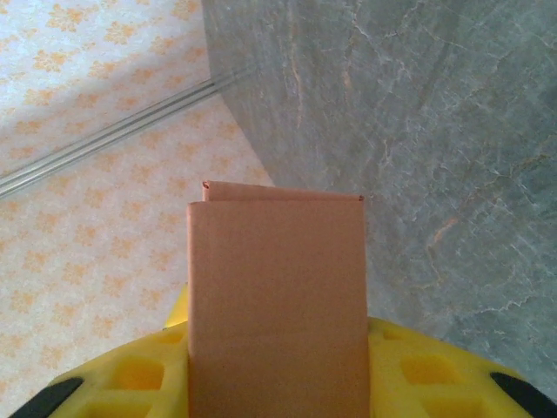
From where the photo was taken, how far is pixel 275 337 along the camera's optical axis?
7.3cm

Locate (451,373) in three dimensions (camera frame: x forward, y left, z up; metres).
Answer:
(0.067, -0.033, -0.033)

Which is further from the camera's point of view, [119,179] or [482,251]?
[119,179]

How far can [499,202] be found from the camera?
0.25 meters

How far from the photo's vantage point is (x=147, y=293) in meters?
0.82

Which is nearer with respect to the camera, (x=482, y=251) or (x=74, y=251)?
(x=482, y=251)

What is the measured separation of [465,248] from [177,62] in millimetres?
700

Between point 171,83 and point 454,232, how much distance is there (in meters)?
0.74

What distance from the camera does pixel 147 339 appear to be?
7.9cm

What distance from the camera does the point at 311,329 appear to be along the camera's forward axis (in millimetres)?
74

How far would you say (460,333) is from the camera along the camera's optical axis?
1.316 feet

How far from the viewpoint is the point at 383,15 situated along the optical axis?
0.25m

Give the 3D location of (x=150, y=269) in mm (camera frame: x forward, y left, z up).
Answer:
(828, 320, -154)

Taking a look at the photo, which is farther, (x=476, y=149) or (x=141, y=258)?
(x=141, y=258)

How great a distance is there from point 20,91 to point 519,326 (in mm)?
795

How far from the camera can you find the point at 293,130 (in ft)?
1.79

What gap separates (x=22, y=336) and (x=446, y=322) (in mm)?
879

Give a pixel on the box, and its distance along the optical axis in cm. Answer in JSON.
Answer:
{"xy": [277, 279], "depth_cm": 7.4}
